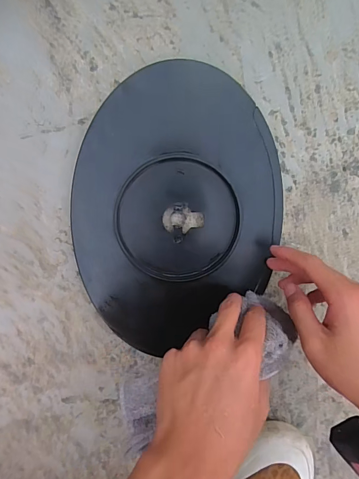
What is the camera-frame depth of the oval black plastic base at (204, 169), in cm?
36.4
